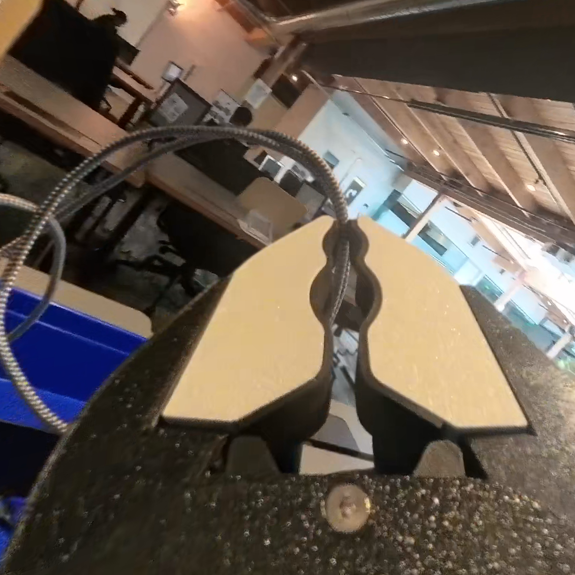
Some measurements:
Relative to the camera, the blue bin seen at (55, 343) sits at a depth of 1.6ft.
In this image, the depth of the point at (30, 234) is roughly 0.5ft.
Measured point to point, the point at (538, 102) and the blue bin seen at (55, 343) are 16.2ft apart.
